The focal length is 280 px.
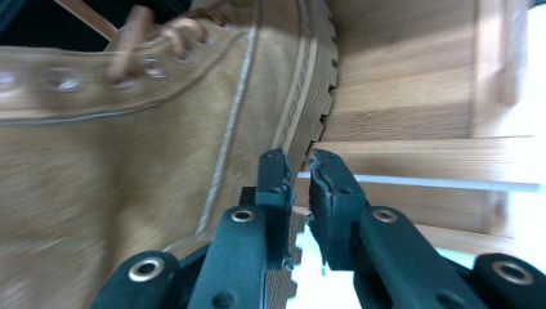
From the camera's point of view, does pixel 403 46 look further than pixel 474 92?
Yes

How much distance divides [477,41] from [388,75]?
0.043 metres

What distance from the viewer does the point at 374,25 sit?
0.175m

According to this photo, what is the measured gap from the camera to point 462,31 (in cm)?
14.2

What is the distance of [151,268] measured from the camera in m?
0.060

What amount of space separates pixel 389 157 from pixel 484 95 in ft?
0.165

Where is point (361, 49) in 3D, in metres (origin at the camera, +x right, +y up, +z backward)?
(0.056, 0.066, -0.177)

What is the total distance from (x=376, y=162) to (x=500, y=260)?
0.090 m

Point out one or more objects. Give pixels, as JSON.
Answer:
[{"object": "boot", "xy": [130, 160]}]

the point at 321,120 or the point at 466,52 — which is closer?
the point at 466,52

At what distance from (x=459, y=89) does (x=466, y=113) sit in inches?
0.54

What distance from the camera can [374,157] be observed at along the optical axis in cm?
14.7

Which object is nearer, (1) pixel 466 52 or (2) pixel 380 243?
(2) pixel 380 243

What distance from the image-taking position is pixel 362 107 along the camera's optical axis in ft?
0.535

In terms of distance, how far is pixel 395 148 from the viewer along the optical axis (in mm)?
143

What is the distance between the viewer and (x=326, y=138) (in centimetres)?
17.3

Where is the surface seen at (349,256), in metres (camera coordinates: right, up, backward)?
(0.022, -0.029, -0.079)

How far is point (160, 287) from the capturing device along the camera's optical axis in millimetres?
53
